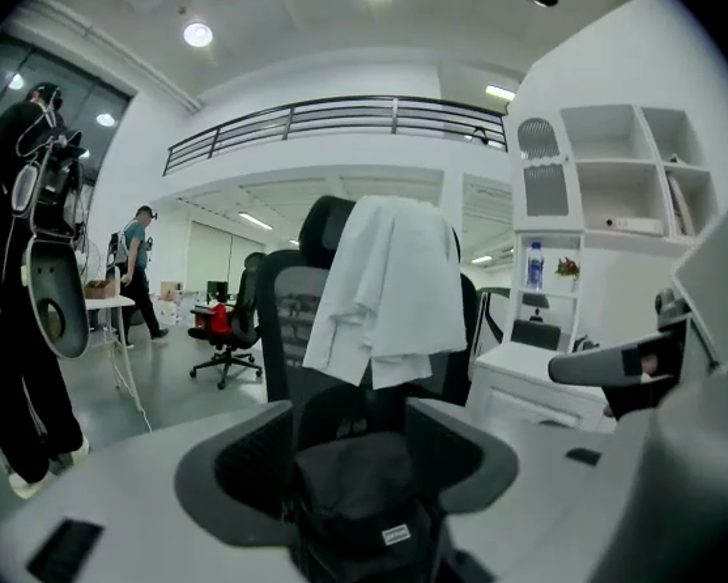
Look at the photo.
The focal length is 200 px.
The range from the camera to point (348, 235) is 372 mm.
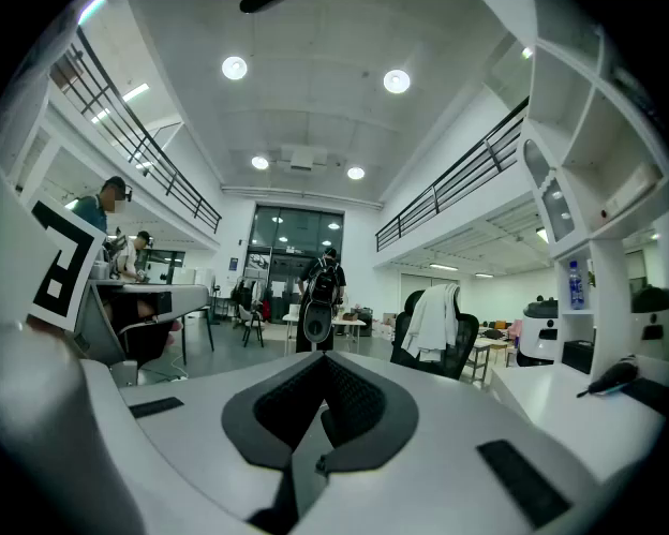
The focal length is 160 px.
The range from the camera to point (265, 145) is 3880 mm.
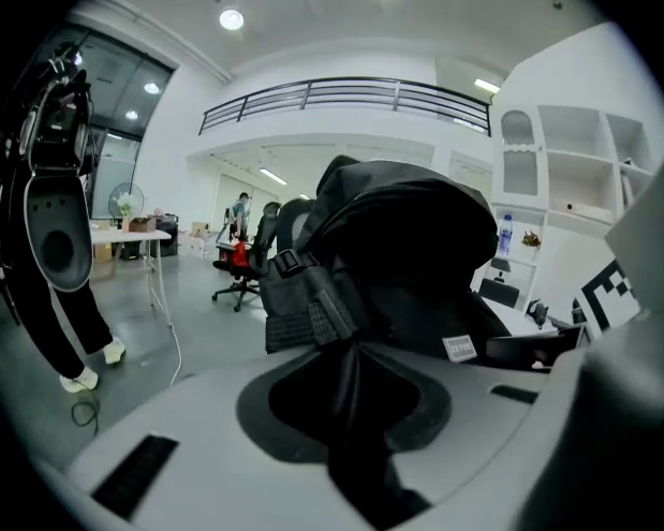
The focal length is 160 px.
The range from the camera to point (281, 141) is 2475 mm.
